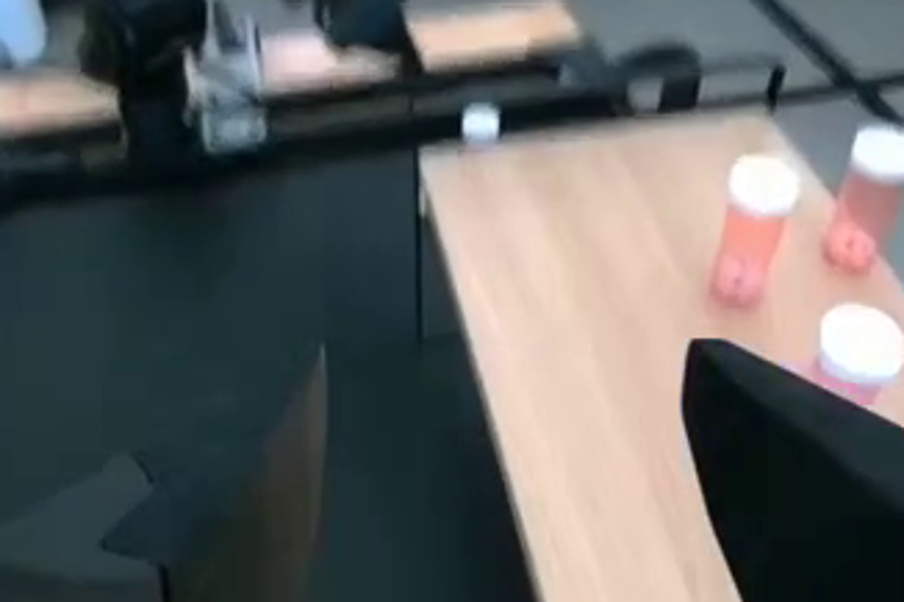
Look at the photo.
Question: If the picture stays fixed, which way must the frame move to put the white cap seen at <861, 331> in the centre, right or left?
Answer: Right.

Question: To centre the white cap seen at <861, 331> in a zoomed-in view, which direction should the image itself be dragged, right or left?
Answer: Left.

